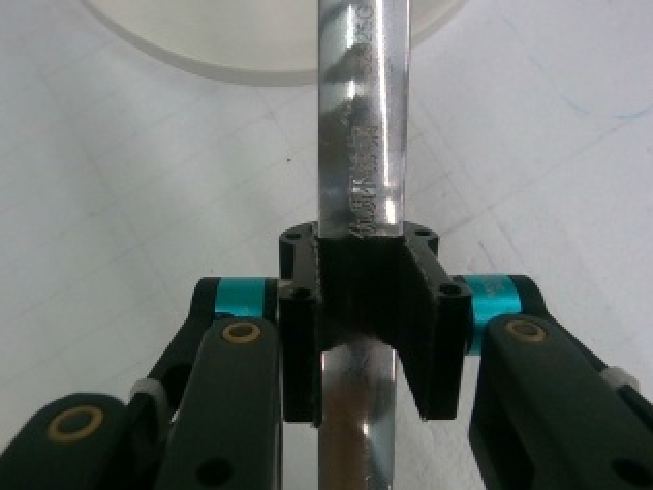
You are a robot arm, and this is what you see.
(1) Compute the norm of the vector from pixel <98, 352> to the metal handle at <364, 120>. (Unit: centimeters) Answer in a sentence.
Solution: Going straight from pixel <98, 352> to the metal handle at <364, 120> covers 13.9 cm.
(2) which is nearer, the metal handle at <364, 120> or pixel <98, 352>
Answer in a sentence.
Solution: Of the metal handle at <364, 120> and pixel <98, 352>, the lower depth value goes to the metal handle at <364, 120>.
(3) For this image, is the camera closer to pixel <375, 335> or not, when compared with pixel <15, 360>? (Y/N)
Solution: Y.
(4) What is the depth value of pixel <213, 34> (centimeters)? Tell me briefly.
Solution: The scene depth at pixel <213, 34> is 17.0 cm.
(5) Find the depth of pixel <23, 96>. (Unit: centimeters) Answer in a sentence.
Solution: Relative to the camera, pixel <23, 96> sits at a depth of 17.3 cm.
